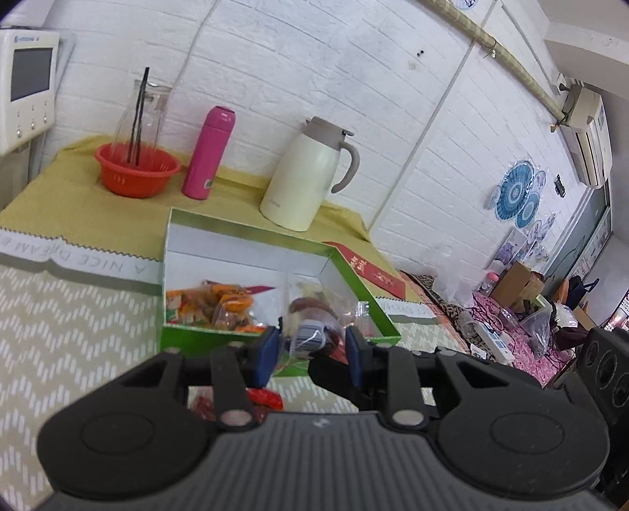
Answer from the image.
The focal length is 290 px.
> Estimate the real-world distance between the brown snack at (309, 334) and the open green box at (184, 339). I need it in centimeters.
13.1
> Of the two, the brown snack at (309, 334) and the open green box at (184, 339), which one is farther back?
open green box
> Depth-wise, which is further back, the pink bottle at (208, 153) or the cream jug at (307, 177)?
cream jug
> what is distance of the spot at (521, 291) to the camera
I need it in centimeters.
132.2
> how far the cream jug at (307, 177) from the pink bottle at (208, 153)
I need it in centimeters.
21.9
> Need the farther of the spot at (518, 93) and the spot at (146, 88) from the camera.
spot at (518, 93)
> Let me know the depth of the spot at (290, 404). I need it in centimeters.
27.6
